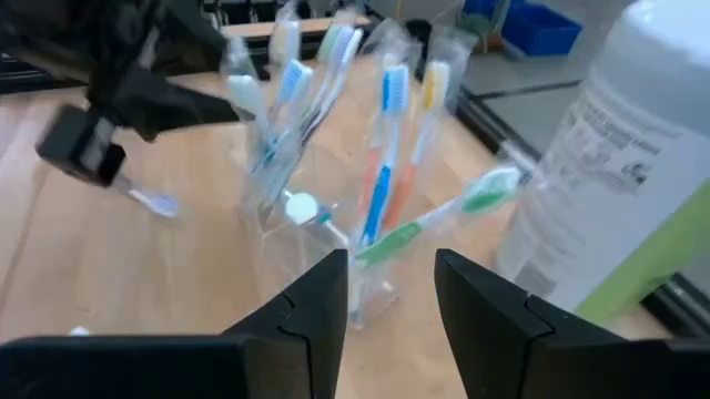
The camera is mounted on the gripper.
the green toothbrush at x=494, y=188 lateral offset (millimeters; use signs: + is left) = -49
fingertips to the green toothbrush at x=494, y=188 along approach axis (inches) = 2
